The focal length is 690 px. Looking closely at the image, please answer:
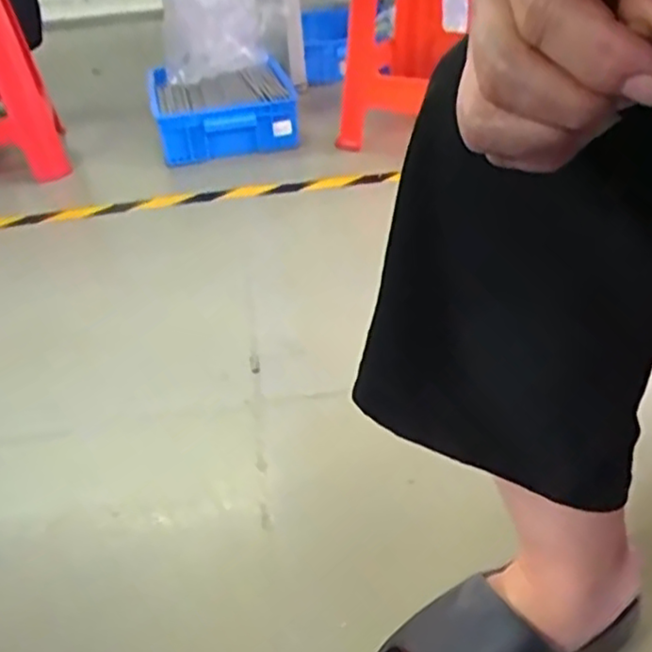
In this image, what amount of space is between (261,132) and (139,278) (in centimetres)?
39.5

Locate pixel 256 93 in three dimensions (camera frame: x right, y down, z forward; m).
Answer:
(-0.141, -0.471, 1.408)

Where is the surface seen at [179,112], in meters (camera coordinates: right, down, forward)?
(-0.284, -0.414, 1.346)

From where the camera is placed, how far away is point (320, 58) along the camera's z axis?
1.766 metres

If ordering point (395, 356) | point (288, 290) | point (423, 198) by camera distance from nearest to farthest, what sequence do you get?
point (423, 198) < point (395, 356) < point (288, 290)

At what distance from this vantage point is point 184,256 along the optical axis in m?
1.516

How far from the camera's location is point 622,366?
38.7cm

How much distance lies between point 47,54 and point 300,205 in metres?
0.747

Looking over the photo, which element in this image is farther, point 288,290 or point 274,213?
point 274,213

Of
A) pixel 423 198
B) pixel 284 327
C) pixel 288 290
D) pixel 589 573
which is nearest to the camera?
pixel 423 198

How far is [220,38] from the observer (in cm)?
144.5

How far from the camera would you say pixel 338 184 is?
136.3 centimetres

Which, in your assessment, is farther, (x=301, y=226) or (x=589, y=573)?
(x=301, y=226)

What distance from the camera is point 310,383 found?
2.903ft

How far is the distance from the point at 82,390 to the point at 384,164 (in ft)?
2.473

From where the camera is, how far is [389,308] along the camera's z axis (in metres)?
0.391

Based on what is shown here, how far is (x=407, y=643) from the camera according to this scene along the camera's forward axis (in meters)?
0.521

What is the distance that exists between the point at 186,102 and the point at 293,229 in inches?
14.57

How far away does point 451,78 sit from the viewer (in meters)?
0.348

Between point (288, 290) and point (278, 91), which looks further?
point (278, 91)

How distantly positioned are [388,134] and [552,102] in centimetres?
127.4

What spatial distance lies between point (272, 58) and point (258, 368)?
0.898 metres

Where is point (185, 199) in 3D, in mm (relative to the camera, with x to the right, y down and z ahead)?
(-278, -250, 1371)
